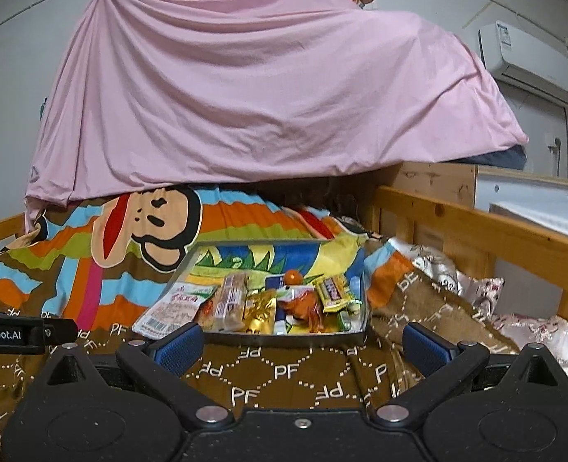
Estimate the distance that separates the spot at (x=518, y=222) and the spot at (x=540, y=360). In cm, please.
approx. 34.3 cm

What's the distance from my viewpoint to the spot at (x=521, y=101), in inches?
approx. 46.4 in

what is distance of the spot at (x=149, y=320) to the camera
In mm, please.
approx. 447 mm

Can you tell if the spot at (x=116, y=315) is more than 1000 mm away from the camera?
nope

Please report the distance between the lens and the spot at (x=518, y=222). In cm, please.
approx. 31.4 cm

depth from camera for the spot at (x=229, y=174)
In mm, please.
approx. 788 mm

